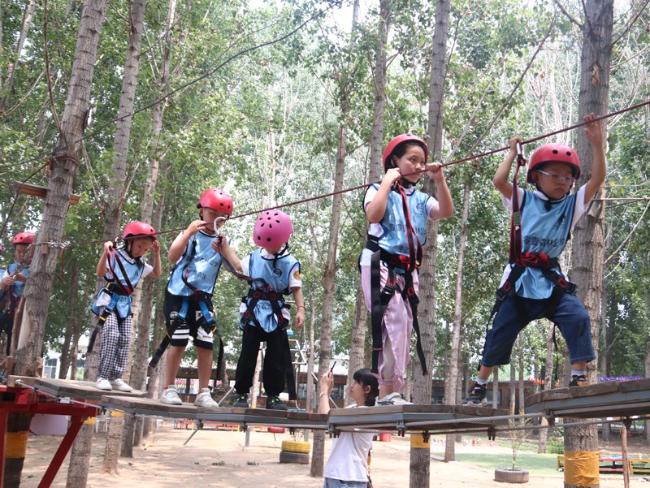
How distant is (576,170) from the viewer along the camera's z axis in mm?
4559

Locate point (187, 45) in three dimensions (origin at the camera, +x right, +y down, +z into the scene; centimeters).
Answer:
(-391, -565, 1794)

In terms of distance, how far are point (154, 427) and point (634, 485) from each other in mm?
23853

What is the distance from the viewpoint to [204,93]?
76.4 feet

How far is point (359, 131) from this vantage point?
16203mm

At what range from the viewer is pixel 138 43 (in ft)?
38.7

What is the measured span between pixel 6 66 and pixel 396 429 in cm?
1826

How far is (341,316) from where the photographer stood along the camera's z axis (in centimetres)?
4041

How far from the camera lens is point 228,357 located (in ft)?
144

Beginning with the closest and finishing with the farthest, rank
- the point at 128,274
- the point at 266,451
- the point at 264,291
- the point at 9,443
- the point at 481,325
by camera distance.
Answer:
the point at 264,291, the point at 128,274, the point at 9,443, the point at 266,451, the point at 481,325

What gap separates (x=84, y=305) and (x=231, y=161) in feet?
35.1

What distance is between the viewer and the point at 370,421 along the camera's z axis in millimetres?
4211

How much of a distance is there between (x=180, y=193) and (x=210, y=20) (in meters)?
7.07

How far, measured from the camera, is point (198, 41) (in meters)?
18.2

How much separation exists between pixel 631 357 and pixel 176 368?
127 feet

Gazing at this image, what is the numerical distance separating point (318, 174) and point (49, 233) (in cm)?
2840

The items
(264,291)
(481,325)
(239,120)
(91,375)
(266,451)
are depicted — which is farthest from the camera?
(481,325)

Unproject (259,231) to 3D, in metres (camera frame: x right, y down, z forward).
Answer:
(-0.61, -0.12, 5.90)

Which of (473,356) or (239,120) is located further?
(473,356)

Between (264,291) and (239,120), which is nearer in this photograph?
(264,291)

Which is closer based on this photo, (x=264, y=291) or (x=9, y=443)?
(x=264, y=291)

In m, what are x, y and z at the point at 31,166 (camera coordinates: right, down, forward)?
(-8.60, -2.28, 18.50)

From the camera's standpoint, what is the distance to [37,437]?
2470 centimetres
